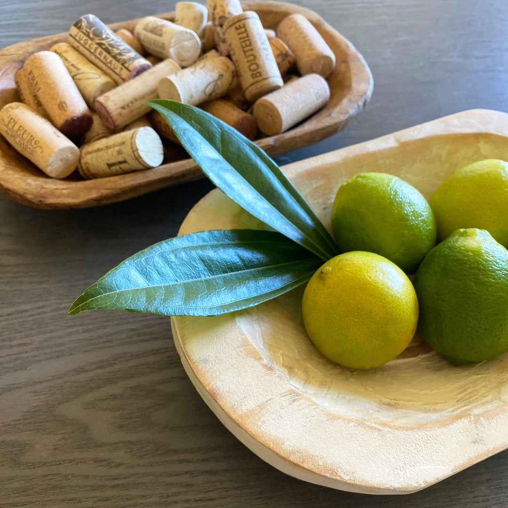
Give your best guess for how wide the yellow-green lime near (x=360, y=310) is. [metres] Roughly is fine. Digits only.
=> 0.05
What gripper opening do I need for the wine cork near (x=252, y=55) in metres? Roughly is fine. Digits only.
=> 0.02
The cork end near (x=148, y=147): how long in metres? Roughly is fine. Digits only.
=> 0.02
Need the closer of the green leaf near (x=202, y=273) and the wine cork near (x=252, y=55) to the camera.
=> green leaf
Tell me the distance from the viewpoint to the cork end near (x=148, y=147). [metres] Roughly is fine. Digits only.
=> 0.36
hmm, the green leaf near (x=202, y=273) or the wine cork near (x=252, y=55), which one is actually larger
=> green leaf
